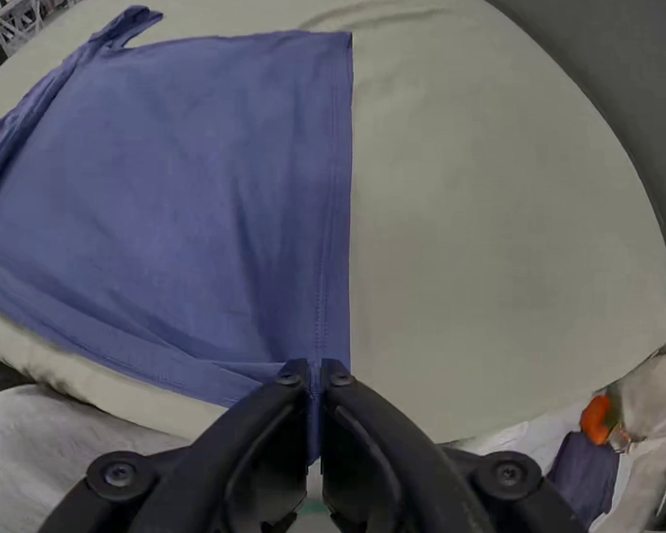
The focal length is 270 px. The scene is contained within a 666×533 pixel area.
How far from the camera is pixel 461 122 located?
0.814 ft

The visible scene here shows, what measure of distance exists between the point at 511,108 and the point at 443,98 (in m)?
0.11

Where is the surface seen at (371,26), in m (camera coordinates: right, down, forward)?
(0.066, -0.352, 0.298)

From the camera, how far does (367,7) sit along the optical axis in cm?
33.3

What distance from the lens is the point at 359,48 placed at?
26.5 centimetres

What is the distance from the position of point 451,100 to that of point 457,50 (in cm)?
16.6

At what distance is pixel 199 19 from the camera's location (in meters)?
0.28

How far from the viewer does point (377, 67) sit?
0.25 metres

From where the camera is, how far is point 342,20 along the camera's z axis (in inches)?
11.70

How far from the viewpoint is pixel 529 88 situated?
30.1cm

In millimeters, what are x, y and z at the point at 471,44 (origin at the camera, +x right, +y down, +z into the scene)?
(251, -372, 327)

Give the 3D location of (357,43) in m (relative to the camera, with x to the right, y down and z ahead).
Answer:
(0.038, -0.281, 0.269)

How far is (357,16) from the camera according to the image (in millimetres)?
310

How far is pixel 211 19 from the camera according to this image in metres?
0.28
